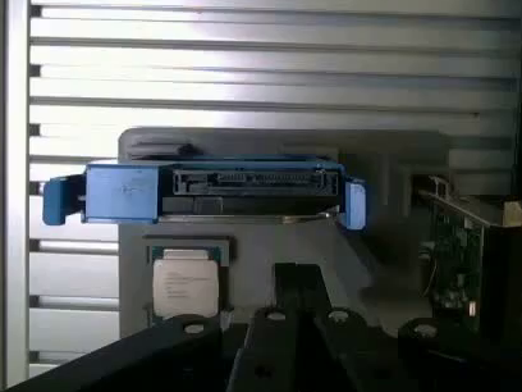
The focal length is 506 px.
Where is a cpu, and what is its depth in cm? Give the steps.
Position in the image: (190, 283)
Opposite edges: (152, 283), (219, 283)
Apparent size = 219 - 152 = 67 px
True size: about 4.3 cm
Distance = focal length * true size / apparent size = 506 * 4.3 / 67 = 32.5 cm
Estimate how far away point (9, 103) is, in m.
0.341
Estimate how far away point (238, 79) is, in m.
0.337
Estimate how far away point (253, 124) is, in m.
0.337
